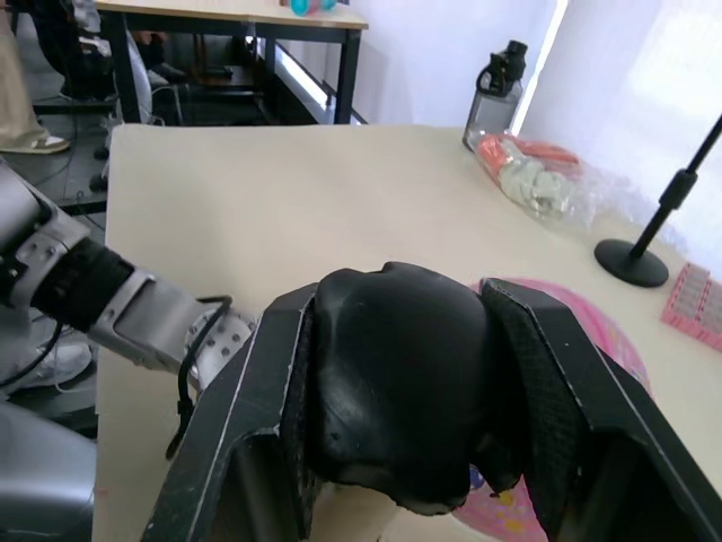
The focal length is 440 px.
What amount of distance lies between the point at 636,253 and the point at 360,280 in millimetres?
680

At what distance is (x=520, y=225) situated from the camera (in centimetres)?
68.3

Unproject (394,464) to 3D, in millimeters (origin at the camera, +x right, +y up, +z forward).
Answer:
(5, -29, 63)

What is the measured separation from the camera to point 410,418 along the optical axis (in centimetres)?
6.5

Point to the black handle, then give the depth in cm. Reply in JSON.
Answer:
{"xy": [395, 395], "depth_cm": 6.6}

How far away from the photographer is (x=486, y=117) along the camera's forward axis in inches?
33.20

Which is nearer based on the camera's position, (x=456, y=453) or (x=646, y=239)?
(x=456, y=453)

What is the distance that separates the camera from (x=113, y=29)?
49.36 inches

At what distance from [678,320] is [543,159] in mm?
349

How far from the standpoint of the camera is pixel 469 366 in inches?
2.78

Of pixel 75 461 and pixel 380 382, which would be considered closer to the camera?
pixel 380 382

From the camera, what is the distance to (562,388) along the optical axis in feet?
0.200

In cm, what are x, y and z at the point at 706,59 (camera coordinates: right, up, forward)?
(55.2, 32.9, 68.0)

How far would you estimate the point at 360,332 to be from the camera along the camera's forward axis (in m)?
0.072

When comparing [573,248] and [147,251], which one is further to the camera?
[573,248]

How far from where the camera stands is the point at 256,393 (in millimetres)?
60

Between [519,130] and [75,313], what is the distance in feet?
3.197

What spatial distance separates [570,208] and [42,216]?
2.175 feet
